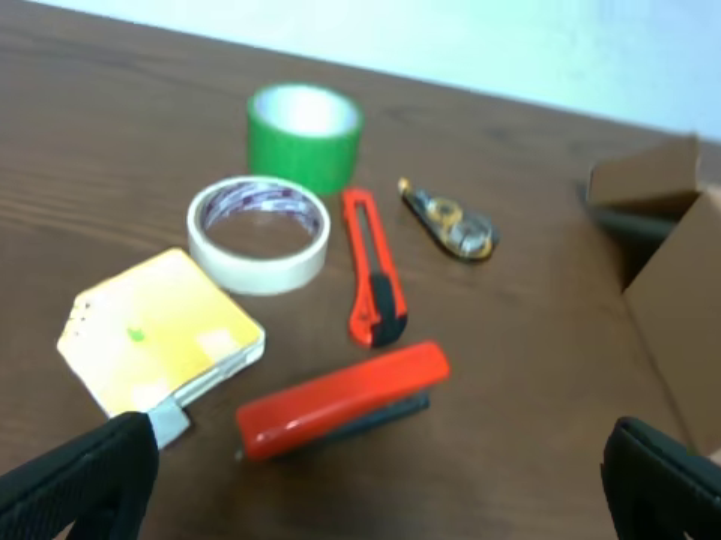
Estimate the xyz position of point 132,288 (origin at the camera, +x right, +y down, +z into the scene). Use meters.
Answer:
(-0.120, 0.010, 0.262)

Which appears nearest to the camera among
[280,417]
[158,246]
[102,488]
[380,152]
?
[102,488]

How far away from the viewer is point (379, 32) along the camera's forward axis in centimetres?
55.5

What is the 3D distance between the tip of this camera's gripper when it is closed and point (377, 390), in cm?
15.2

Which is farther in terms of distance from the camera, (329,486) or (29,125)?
(29,125)

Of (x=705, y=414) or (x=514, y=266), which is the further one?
(x=514, y=266)

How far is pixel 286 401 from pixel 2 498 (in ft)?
0.574

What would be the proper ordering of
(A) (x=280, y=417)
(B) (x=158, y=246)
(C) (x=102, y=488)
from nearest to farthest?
(C) (x=102, y=488) < (A) (x=280, y=417) < (B) (x=158, y=246)

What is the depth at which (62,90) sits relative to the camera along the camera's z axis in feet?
1.393

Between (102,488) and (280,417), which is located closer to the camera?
(102,488)

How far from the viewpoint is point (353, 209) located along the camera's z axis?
361 mm

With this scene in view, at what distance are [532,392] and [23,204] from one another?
0.347 metres

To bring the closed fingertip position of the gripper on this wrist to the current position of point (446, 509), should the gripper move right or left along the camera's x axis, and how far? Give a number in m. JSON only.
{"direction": "right", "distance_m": 0.040}

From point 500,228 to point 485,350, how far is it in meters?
0.127

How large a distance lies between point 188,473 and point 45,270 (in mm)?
154

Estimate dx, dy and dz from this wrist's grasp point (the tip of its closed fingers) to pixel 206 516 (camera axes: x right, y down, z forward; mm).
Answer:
(-70, 75, 120)

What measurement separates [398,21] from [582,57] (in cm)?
21.7

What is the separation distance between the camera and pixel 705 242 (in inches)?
11.42

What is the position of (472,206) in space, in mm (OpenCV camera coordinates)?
(96, -54, 412)

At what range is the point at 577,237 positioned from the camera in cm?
40.9

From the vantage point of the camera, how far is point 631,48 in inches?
21.43

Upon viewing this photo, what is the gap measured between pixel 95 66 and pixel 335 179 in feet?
0.896

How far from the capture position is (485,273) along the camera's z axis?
1.173ft

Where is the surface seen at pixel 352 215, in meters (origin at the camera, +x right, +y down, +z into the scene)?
(-0.006, -0.040, 0.357)

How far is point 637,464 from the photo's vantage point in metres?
0.083

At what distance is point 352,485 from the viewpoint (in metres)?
0.236

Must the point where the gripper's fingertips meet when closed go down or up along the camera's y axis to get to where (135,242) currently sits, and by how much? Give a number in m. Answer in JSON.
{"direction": "up", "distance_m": 0.051}
